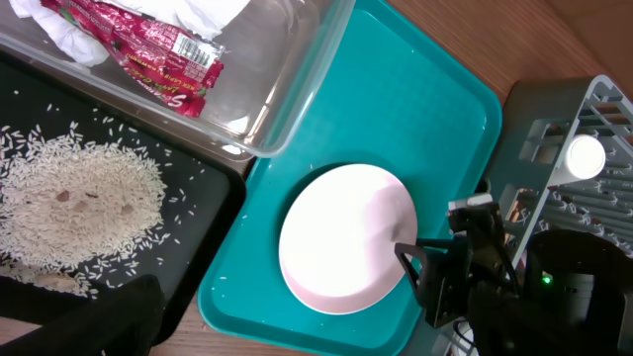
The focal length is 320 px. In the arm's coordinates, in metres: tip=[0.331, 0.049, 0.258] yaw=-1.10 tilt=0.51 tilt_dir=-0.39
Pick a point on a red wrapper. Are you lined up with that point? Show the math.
Red wrapper: pixel (158, 44)
Spot straight below the gripper: (218, 179)
Offset right in the image: about -0.050 m
Offset up in the image: about 0.121 m
Image right, in the arm's axes = (cos(yaw), sin(yaw)) = (cos(-1.10), sin(-1.10)) = (0.454, -0.891)
Image up, in the arm's axes = (-sin(yaw), cos(yaw)) = (0.891, 0.454)
Move = offset right * image right + offset up * image up = -0.050 * (0.454, -0.891) + 0.121 * (0.891, 0.454) = (0.085, 0.099) m
Target = tip + move = (0.331, 0.049) + (0.085, 0.099) = (0.416, 0.148) m
Distance to move = sqrt(0.085^2 + 0.099^2) = 0.130 m
Lined up (within 0.02 m)? 0.130 >= 0.02, so no
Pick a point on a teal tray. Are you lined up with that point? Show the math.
Teal tray: pixel (396, 119)
Spot straight below the gripper: (218, 179)
Offset right in the image: about 0.218 m
Offset up in the image: about 0.069 m
Image right, in the arm's axes = (cos(yaw), sin(yaw)) = (cos(-1.10), sin(-1.10)) = (0.454, -0.891)
Image up, in the arm's axes = (-sin(yaw), cos(yaw)) = (0.891, 0.454)
Move = offset right * image right + offset up * image up = 0.218 * (0.454, -0.891) + 0.069 * (0.891, 0.454) = (0.160, -0.163) m
Target = tip + move = (0.331, 0.049) + (0.160, -0.163) = (0.491, -0.114) m
Distance to move = sqrt(0.160^2 + (-0.163)^2) = 0.228 m
Lined up (within 0.02 m)? 0.228 >= 0.02, so no
